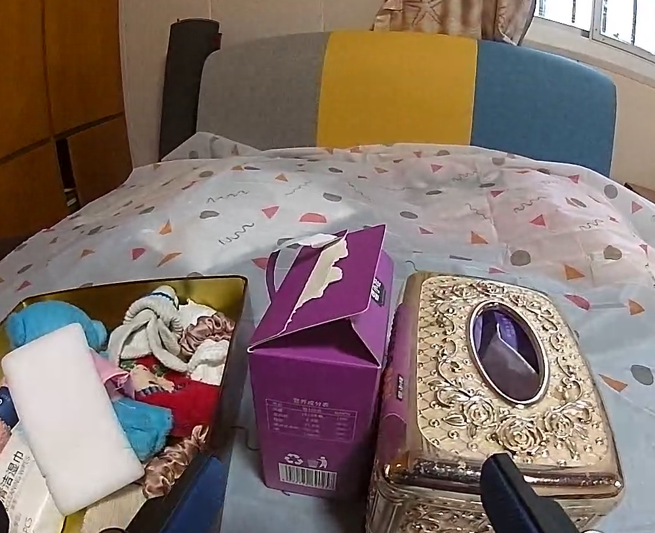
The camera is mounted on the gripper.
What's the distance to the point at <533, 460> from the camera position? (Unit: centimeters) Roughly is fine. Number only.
14

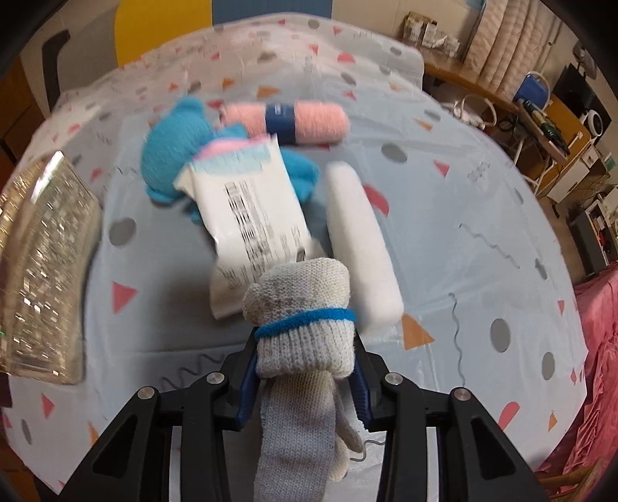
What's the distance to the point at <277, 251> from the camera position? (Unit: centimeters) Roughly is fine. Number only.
15

